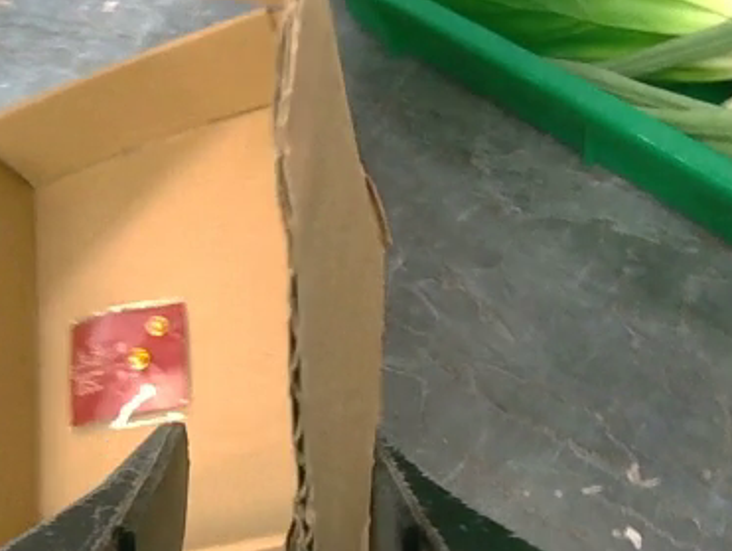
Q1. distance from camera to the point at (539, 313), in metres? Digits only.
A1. 0.357

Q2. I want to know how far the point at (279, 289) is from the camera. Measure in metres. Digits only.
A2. 0.388

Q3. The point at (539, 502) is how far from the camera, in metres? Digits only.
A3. 0.322

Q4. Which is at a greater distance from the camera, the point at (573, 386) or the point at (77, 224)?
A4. point at (77, 224)

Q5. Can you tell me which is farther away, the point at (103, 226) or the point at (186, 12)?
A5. point at (186, 12)

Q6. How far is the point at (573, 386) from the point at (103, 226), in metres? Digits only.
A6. 0.267

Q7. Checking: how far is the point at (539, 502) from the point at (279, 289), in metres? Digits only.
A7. 0.159

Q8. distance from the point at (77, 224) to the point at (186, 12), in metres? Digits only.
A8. 0.160

